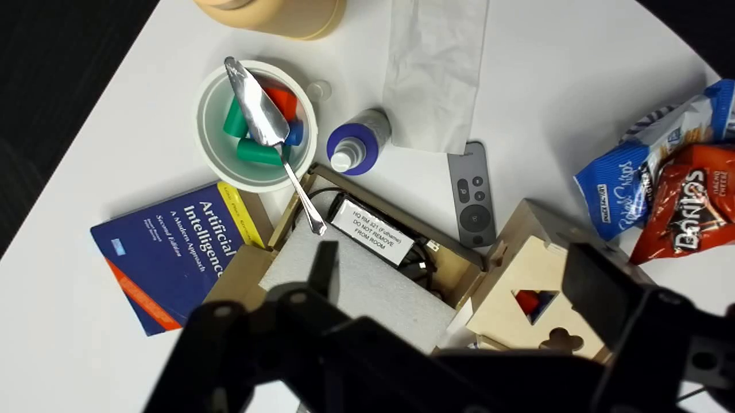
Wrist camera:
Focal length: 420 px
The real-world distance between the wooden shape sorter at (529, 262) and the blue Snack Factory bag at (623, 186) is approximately twelve centimetres.
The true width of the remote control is five centimetres.
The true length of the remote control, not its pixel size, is fourteen centimetres.
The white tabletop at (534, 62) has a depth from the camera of forty-eight centimetres.
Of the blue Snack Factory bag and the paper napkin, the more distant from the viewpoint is the paper napkin.
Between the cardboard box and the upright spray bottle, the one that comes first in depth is the upright spray bottle.
